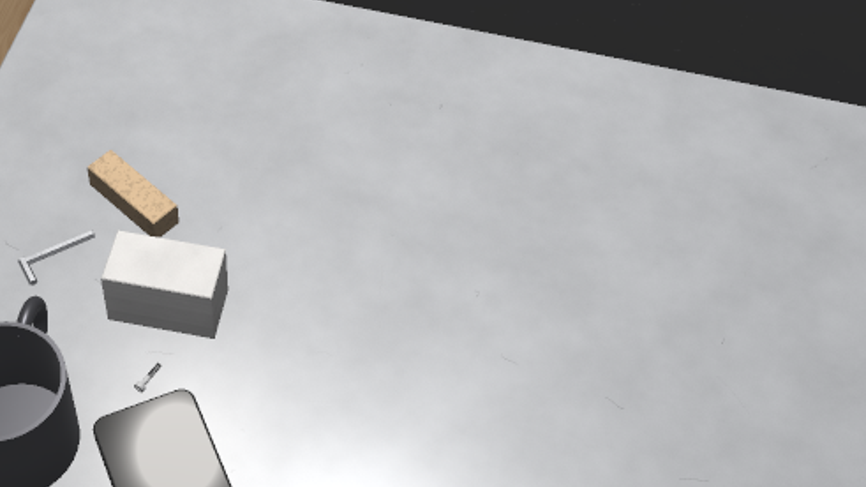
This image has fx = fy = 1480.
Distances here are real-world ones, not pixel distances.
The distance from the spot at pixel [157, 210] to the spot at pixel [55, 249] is 3.0 inches.
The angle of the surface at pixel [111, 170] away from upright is 89°.
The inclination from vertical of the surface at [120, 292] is 1°.
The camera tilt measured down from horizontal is 55°.
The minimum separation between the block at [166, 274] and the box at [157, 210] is 1.2 inches.
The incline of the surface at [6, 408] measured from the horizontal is 0°.
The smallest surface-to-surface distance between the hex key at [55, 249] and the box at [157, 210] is 1.0 inches.
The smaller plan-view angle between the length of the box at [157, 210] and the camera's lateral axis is 41°.
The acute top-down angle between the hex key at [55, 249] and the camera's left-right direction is 31°.
